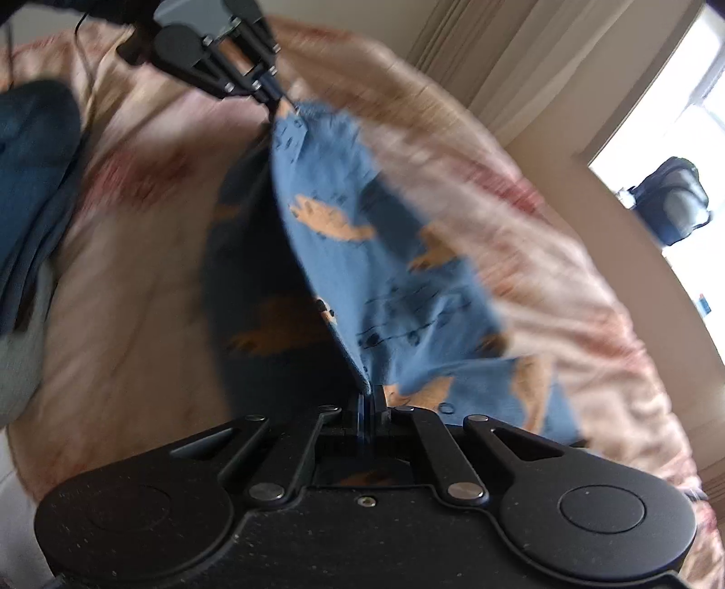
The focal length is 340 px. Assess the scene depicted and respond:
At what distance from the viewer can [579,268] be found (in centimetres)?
42.8

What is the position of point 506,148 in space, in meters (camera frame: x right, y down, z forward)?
(0.754, -0.895, 1.589)

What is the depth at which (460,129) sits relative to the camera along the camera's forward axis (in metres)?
0.505

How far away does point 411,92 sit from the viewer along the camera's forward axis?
1.664 ft

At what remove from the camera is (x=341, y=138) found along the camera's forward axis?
324 mm

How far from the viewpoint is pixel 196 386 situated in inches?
6.68

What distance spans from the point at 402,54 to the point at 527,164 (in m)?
1.109

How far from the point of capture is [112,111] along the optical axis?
0.226 meters

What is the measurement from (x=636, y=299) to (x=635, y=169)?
2.287 ft

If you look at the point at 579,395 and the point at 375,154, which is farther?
the point at 375,154

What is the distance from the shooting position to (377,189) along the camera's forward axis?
1.003 ft

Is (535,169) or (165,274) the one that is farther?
(535,169)

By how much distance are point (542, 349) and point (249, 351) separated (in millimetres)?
280

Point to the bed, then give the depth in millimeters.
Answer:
(136, 254), 194 millimeters

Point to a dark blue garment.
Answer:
(31,181)

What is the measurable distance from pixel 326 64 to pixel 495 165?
371mm

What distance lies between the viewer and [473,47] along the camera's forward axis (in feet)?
4.741

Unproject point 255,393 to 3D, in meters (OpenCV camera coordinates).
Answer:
(-0.058, 0.042, 0.168)

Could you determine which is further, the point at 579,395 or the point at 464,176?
the point at 464,176

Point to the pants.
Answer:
(363,254)
